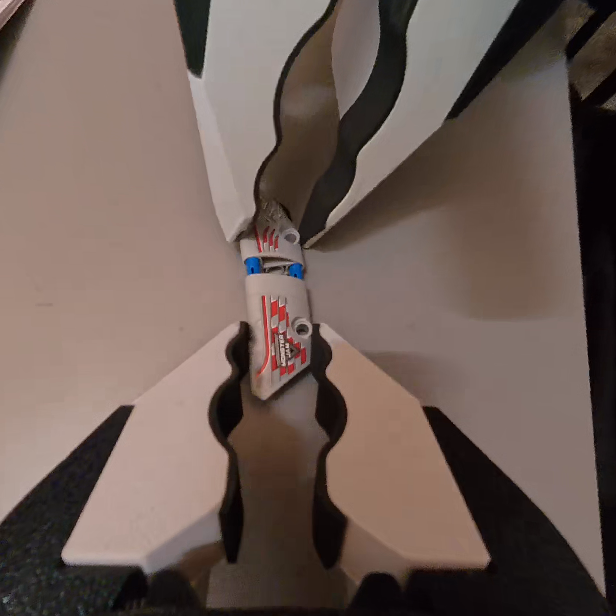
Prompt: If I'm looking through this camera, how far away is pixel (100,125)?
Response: 17 cm

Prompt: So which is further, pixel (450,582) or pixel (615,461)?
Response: Pixel (615,461)

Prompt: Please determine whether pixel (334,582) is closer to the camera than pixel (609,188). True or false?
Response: True

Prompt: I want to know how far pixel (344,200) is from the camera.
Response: 14 cm

